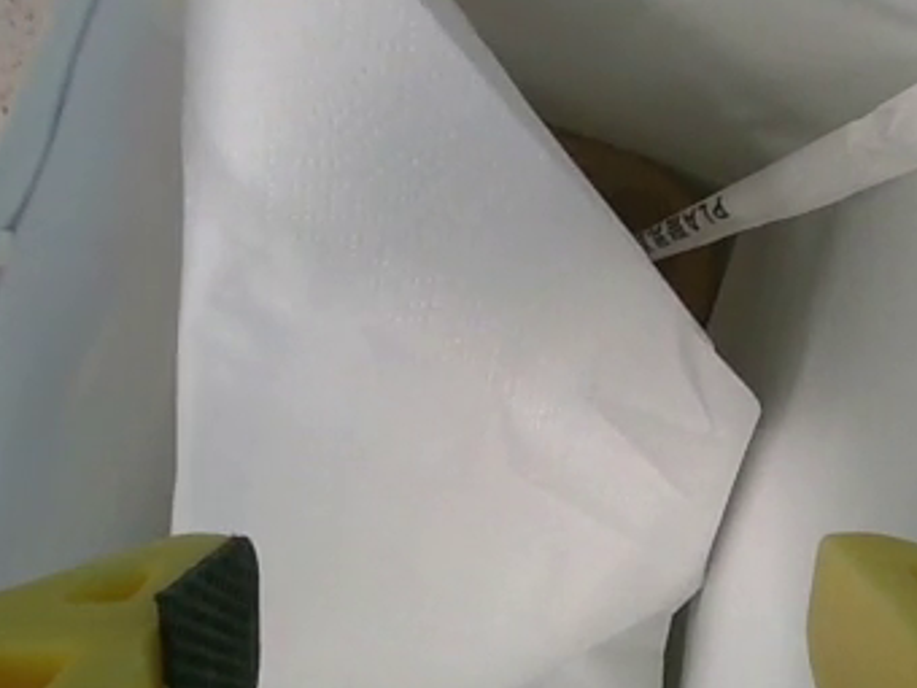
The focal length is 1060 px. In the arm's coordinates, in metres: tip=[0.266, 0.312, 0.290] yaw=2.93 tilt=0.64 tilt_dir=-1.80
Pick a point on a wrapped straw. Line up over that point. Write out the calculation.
Wrapped straw: pixel (818, 160)
Going straight down, the gripper lands at: (512, 433)
Error right in the image ≈ 0.056 m
Error up in the image ≈ 0.058 m
Image right, in the arm's axes = (cos(yaw), sin(yaw)) = (cos(2.93), sin(2.93)) = (-0.978, 0.210)
Image up, in the arm's axes = (-sin(yaw), cos(yaw)) = (-0.210, -0.978)
Move = error right × image right + error up × image up = 0.056 × (-0.978, 0.210) + 0.058 × (-0.210, -0.978) = (-0.067, -0.045) m
New position = tip + move = (0.266, 0.312) + (-0.067, -0.045) = (0.199, 0.267) m
Distance to move = √((-0.067)² + (-0.045)²) = 0.081 m
Lined up before moving (within 0.02 m)? 0.081 ≥ 0.02, so no
